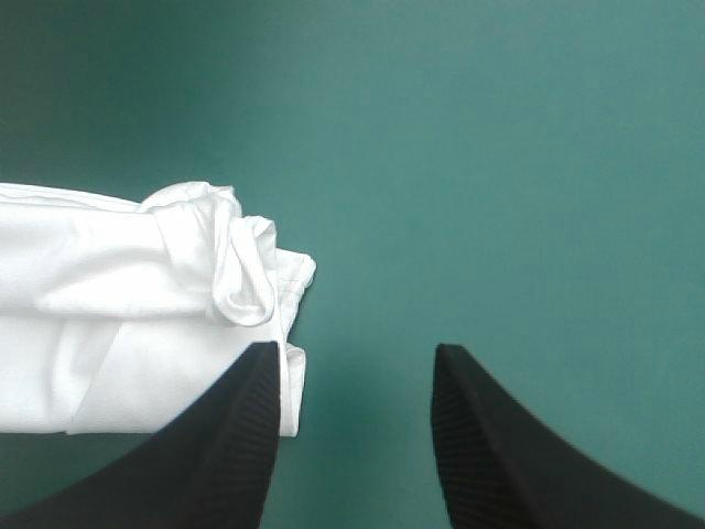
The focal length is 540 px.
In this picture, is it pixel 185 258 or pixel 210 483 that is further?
pixel 185 258

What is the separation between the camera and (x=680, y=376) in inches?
12.24

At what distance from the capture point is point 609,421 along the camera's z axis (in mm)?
304

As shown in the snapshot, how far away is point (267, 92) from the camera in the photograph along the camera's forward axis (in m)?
0.360

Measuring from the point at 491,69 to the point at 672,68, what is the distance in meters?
0.120

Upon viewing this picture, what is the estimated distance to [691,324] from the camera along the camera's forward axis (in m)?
0.319

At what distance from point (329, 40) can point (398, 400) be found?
239 millimetres

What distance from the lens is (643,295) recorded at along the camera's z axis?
324mm

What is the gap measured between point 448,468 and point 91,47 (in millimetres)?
366

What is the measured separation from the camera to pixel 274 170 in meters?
0.344

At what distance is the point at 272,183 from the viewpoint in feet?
1.120

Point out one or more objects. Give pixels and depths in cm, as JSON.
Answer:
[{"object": "T-shirt", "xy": [122, 287], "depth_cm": 29.2}]

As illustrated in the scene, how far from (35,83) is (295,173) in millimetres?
181

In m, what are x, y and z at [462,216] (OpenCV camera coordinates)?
(0.069, -0.014, 0.337)

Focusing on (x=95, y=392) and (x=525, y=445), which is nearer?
(x=525, y=445)

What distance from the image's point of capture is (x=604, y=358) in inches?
12.34

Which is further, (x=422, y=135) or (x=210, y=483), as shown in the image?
(x=422, y=135)

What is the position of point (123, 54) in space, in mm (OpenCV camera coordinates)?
(-151, -123, 366)
